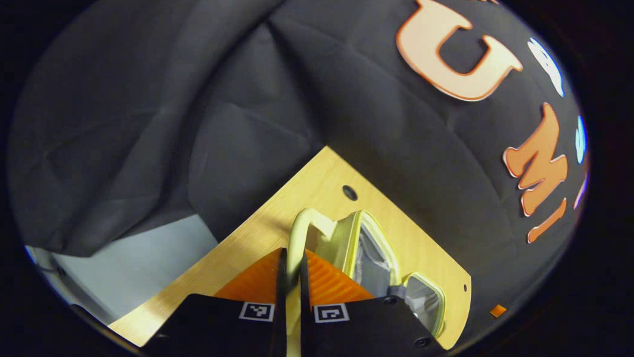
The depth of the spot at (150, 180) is 49.7 cm.
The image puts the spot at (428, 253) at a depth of 61.8 cm.
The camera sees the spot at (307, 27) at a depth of 39.3 cm.
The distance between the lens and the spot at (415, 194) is 61.2 cm.
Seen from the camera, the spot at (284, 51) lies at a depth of 47.2 cm.
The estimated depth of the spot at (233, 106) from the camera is 58.8 cm.
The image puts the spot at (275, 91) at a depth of 55.9 cm.
